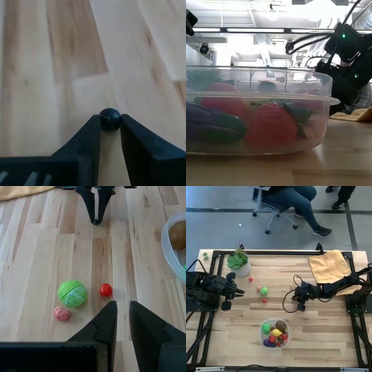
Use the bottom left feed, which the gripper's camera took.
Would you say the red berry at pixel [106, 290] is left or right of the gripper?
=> Left.
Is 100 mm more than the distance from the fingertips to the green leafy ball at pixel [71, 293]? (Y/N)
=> N.
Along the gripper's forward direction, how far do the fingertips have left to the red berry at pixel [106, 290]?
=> 18.0 cm.
